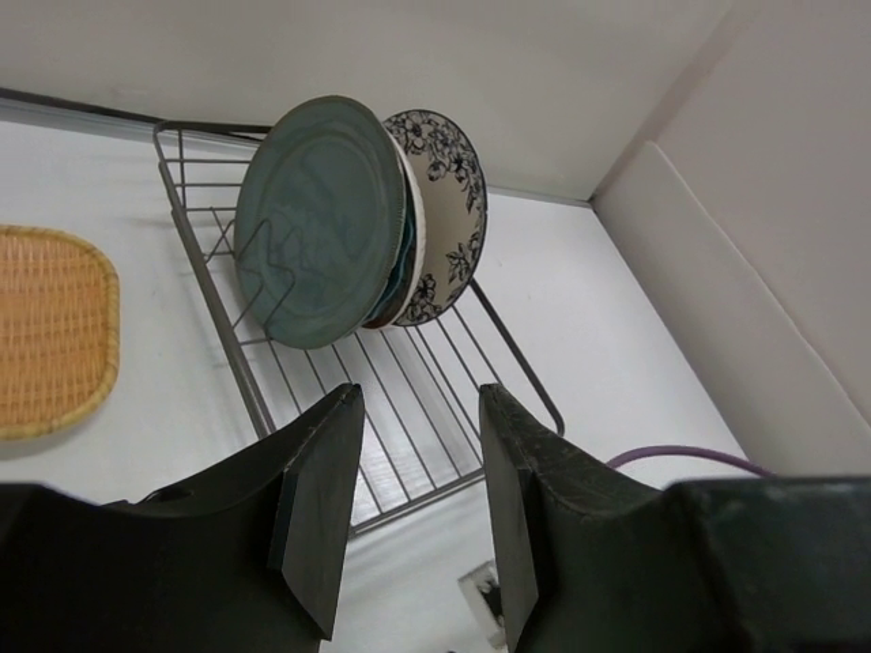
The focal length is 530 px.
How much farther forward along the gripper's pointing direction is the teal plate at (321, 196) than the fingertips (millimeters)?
311 millimetres.

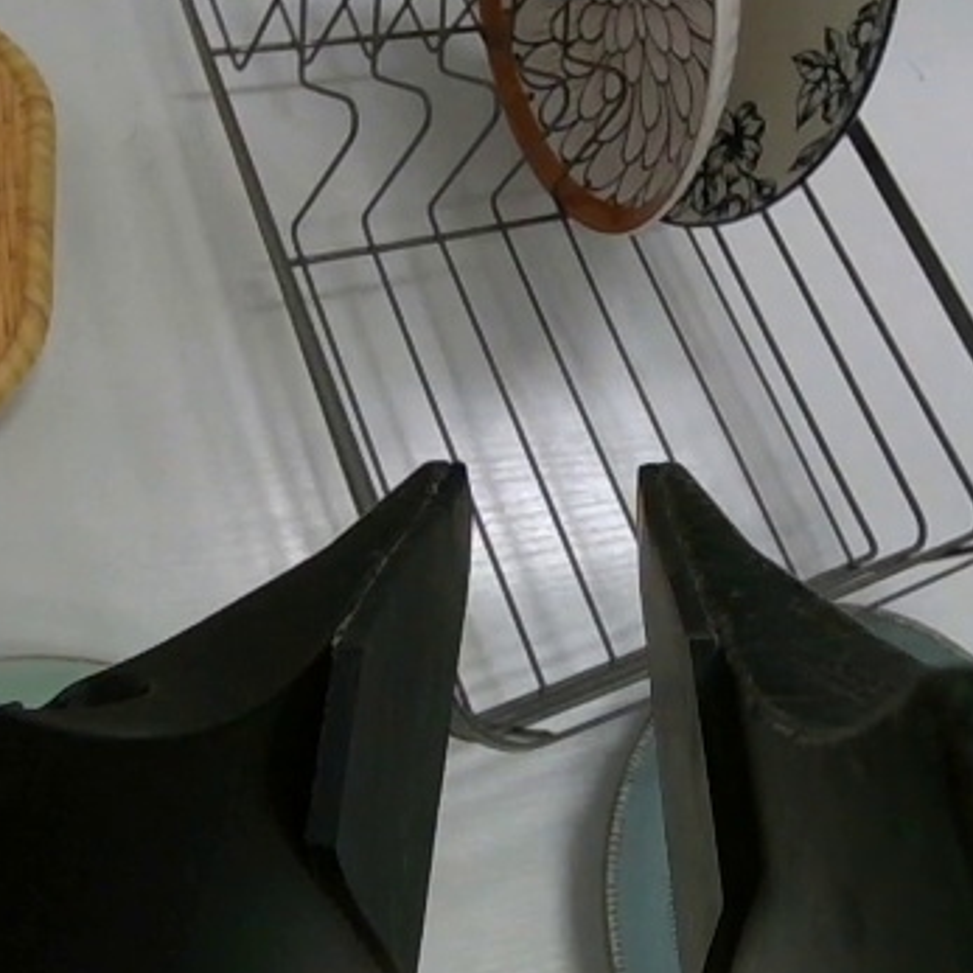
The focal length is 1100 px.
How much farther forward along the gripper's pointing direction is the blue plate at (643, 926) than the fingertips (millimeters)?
5 millimetres.

